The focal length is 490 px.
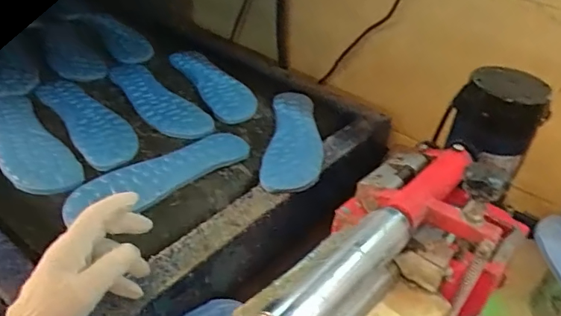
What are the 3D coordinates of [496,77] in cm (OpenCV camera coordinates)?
(24.0, -8.9, 54.2)

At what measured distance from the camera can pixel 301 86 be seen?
0.85m

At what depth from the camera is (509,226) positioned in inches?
18.88

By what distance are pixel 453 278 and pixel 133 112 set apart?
53.8 cm

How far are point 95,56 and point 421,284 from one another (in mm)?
712

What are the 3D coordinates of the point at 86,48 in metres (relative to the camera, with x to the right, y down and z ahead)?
(-0.365, -0.207, 0.918)

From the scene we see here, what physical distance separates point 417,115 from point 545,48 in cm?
25.0

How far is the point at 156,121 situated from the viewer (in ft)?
2.47

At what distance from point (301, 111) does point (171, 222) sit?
0.29 meters

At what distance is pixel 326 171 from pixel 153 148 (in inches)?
9.78

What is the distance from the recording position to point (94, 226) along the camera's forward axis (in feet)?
1.41

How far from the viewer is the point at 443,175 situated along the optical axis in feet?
1.53

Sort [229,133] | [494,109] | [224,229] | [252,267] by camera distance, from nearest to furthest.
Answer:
[494,109] < [224,229] < [252,267] < [229,133]

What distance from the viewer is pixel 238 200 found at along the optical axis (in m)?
0.62

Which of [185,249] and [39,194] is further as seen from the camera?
[39,194]

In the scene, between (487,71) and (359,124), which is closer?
(487,71)

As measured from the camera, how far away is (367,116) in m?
0.81

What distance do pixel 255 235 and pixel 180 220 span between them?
96mm

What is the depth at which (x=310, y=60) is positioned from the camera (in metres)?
0.98

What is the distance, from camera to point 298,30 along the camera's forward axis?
892 millimetres

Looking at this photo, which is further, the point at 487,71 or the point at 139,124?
the point at 139,124

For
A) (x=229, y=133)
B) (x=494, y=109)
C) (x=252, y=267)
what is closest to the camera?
(x=494, y=109)

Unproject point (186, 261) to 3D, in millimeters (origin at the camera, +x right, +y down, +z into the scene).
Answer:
(-103, 114, 533)
